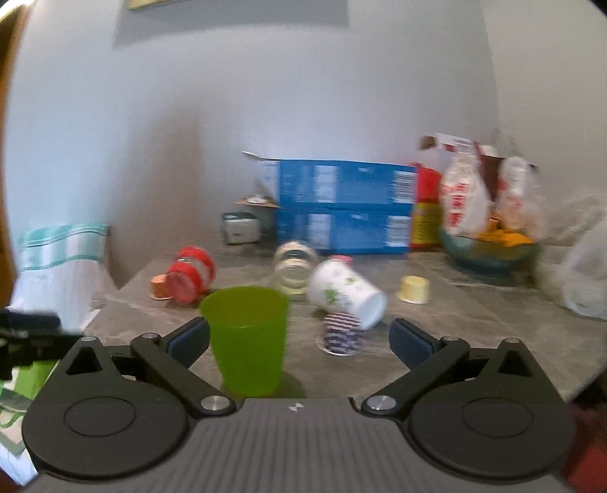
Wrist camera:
<question>Say whether the surface at <451, 71> is located less than 200 cm from the camera that shot this.</question>
<answer>Yes.</answer>
<question>Give me the range from the camera to the surface at <112, 266>. Measure in cm.</question>
<answer>82.5</answer>
<question>What's the depth to the surface at <146, 121> (cm)?</question>
<answer>71.7</answer>
